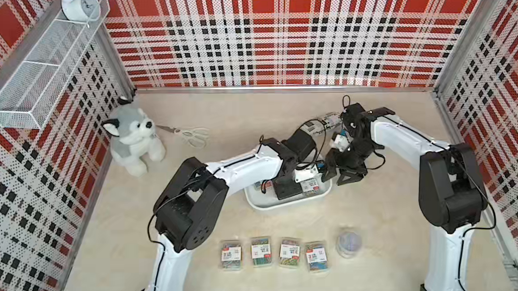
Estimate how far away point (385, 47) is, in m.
1.161
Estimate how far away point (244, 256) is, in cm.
83.6
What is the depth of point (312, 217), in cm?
91.9
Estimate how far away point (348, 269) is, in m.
0.833
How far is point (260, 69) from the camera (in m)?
1.241
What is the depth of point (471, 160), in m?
0.558
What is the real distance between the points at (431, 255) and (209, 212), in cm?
43.7
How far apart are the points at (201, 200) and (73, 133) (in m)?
0.622
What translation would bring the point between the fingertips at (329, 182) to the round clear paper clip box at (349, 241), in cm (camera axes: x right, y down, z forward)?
3.5, 13.5, -9.2
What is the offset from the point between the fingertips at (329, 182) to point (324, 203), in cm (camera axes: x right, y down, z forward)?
-1.4, 6.2, 0.9
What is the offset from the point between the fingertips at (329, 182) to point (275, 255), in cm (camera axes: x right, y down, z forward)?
-15.5, 17.3, -8.9
